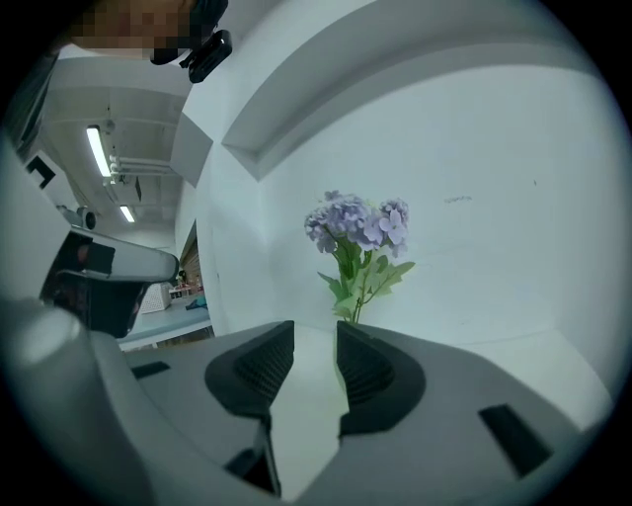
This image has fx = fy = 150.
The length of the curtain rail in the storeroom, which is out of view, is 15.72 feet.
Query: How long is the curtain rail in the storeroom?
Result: 15.72 feet
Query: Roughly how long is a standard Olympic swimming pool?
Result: 50 metres
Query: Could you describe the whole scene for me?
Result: A wide, round fisheye view looks past a gripper with black ribbed fingertips toward a plain white wall. A small bunch of purple blooms with green leaves stands in front of it. Off to the left, a room with long ceiling lights and a pale tabletop can be seen.
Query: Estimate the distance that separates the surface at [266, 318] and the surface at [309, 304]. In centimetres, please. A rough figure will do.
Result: 20 centimeters
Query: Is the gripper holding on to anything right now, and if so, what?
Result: The gripper doesn't appear to be holding anything.
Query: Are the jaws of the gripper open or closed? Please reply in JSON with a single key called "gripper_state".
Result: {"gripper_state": "open"}
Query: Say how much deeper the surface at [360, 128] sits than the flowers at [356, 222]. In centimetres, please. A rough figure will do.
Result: 14 centimeters
